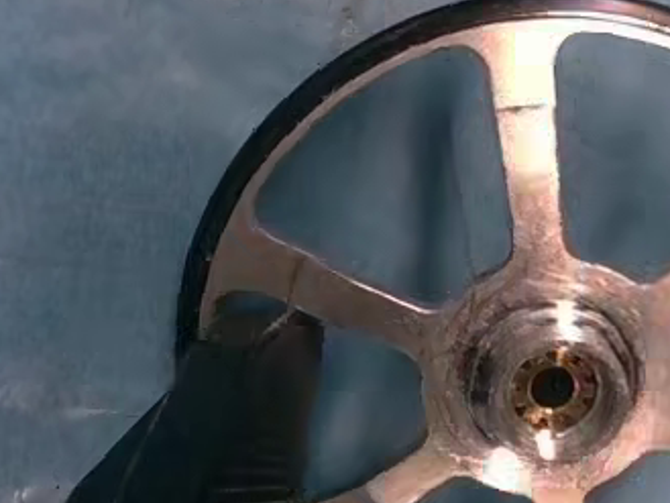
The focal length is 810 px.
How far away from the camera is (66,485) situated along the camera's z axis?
0.386ft

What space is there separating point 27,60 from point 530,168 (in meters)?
0.064

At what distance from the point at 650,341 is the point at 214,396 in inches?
2.00

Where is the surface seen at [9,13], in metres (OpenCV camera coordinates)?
(-0.040, -0.030, 0.104)

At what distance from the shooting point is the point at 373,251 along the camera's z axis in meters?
0.114

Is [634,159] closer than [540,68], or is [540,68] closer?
[540,68]

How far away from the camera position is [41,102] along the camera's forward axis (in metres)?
0.107

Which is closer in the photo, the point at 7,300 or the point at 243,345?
the point at 243,345

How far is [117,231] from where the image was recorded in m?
0.112

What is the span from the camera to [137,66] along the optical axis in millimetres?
108

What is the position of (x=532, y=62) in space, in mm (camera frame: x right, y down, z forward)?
(25, -24, 100)

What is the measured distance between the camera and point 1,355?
11.3cm

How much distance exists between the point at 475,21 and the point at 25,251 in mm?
65

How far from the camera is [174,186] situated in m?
0.112

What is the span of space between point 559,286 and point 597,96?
40 mm

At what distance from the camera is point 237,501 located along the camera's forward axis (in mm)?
74

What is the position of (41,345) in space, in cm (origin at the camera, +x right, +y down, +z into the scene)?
(-3.9, 1.3, 11.3)

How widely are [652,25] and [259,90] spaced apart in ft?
0.173

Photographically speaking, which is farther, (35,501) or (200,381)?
(35,501)

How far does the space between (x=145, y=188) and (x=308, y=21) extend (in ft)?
0.103

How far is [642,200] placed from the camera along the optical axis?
0.124 m
